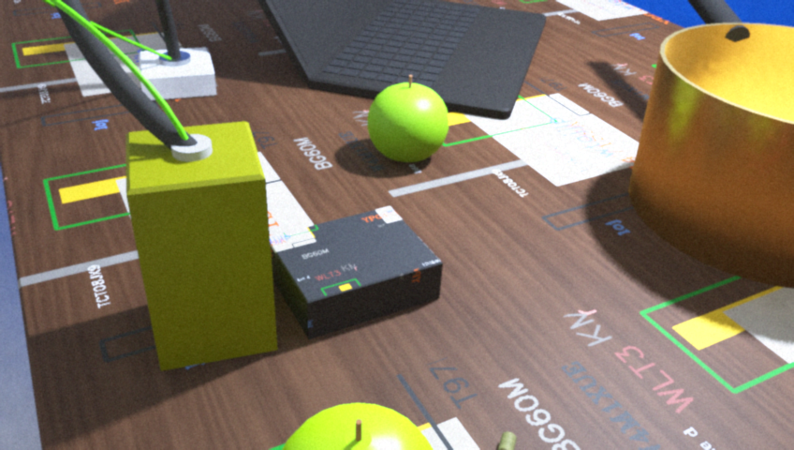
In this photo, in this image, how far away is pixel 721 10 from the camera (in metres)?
0.593

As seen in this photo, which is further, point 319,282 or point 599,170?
point 599,170

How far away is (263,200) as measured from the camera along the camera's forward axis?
35.2cm

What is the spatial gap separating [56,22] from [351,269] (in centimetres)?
61.4

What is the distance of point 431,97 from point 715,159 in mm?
217

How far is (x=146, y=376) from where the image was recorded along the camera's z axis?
0.391m

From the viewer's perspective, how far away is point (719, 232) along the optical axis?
18.99 inches

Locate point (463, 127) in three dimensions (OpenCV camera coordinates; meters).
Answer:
(0.060, -0.090, 0.660)

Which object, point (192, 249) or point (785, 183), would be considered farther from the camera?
point (785, 183)

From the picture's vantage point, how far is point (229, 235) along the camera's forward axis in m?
0.358

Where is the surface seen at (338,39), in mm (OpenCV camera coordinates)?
(-63, -200, 780)

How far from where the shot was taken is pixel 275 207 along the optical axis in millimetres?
535

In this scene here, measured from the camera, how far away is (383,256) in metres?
0.441

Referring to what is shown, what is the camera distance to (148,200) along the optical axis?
0.334m

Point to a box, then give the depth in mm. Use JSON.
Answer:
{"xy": [353, 270], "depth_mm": 429}

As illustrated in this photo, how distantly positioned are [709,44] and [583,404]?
0.342 meters

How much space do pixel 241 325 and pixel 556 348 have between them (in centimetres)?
18.2

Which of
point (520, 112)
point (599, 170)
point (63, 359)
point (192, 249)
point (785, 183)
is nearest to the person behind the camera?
point (192, 249)
